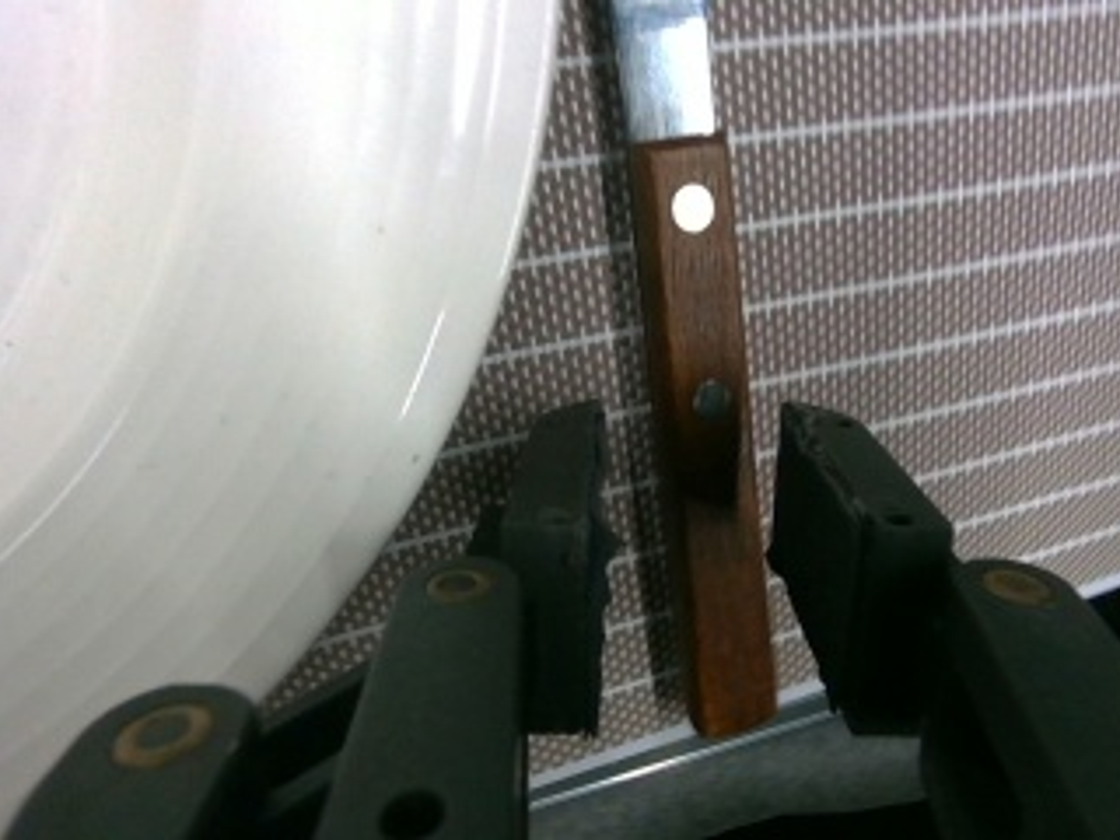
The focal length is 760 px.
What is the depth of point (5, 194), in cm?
7.6
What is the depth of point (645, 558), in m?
0.129
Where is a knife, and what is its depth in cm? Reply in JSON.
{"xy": [673, 138], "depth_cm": 9.4}
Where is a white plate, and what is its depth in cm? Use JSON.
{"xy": [208, 183], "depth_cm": 7.0}
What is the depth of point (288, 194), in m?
0.069
